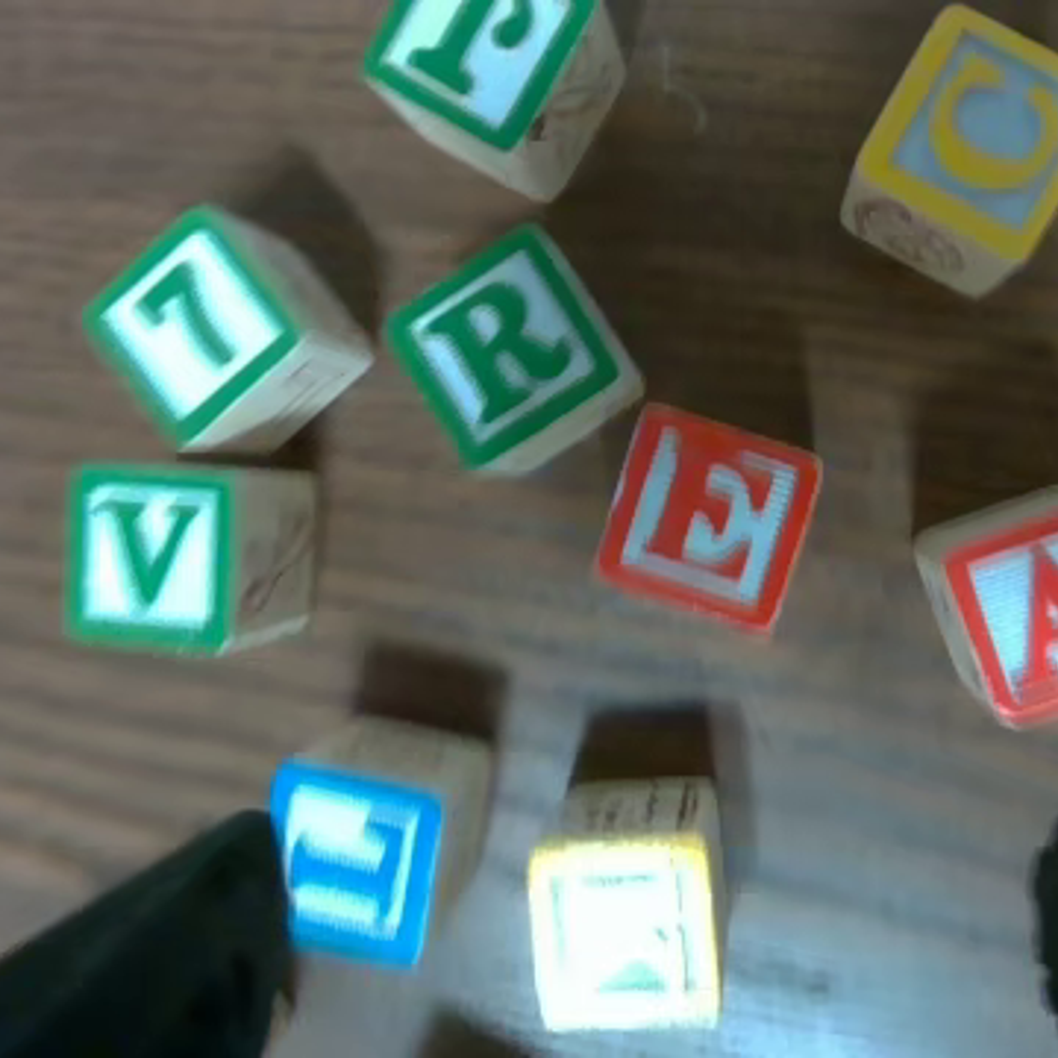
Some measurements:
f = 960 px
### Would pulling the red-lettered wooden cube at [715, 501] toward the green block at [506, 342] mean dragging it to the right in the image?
No

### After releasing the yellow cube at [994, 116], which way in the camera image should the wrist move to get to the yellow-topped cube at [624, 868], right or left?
Left

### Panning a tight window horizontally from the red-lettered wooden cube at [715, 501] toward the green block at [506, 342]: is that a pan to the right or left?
Left

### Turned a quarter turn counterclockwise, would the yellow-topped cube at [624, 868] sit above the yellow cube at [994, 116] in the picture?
No

